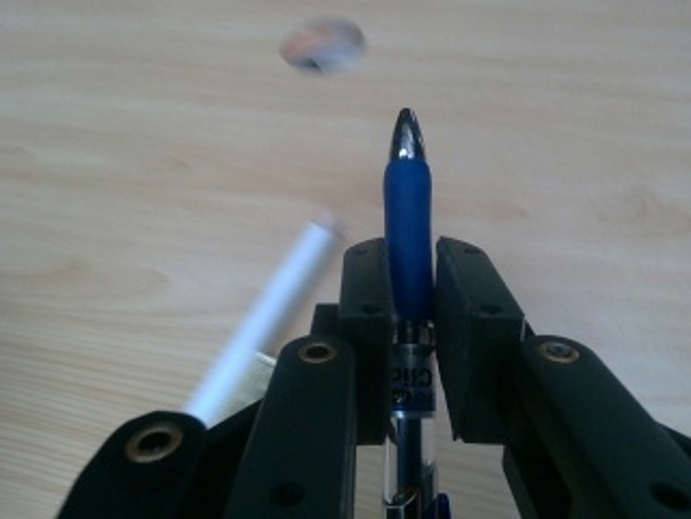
Q: Give an estimate of the distance between the spot at column 61, row 225 and the spot at column 504, row 251. Give it in m. Number only.
A: 0.204
Q: In terms of distance from the camera, does the spot at column 63, row 440 exceed the spot at column 426, row 487?
A: Yes
Q: Looking at this photo, is the spot at column 61, row 225 or the spot at column 29, row 65 farther from where the picture was taken?
A: spot at column 29, row 65
Q: How far is the spot at column 482, row 487 from me, looking through this camera? Give it in m. Number only.
A: 0.145
Q: Please compute the straight-line distance between the spot at column 29, row 65 and the spot at column 426, row 487. Give it in m. Number only.
A: 0.348
Q: Give me the direct distance from the spot at column 482, row 487 to the spot at column 655, row 329. Give it in m. Number only.
A: 0.083
